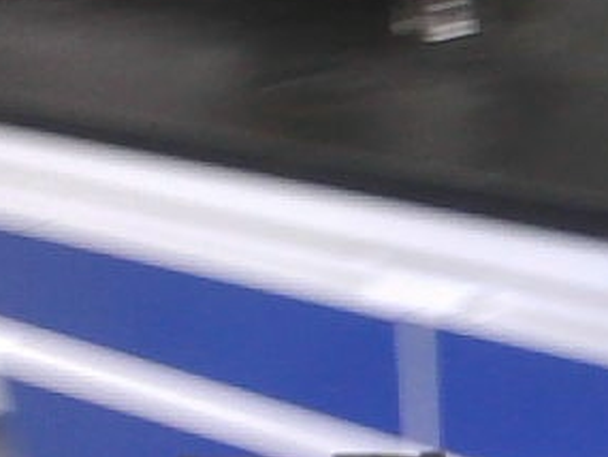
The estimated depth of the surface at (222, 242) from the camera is 64.1 cm.
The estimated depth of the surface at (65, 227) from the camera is 71.0 cm.
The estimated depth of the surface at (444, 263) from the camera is 56.2 cm.
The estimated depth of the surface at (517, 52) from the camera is 67.0 cm.
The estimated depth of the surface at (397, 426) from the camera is 64.6 cm.
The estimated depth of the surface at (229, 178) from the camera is 60.9 cm.
